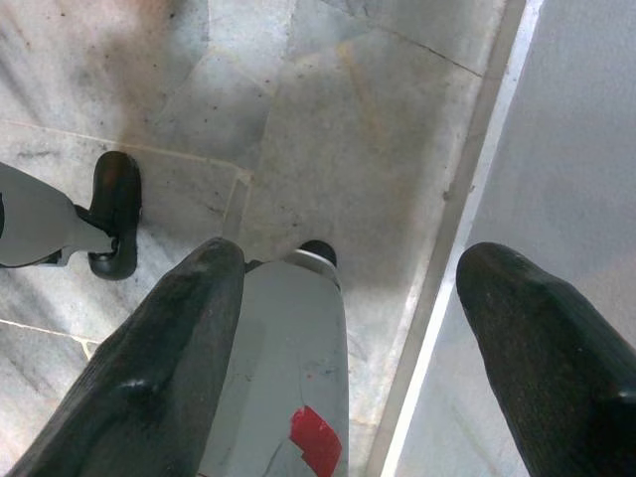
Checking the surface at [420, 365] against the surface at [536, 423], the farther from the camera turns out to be the surface at [420, 365].
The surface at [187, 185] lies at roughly 623 mm from the camera.
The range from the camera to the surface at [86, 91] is 616 mm.
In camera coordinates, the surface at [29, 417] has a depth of 683 mm.
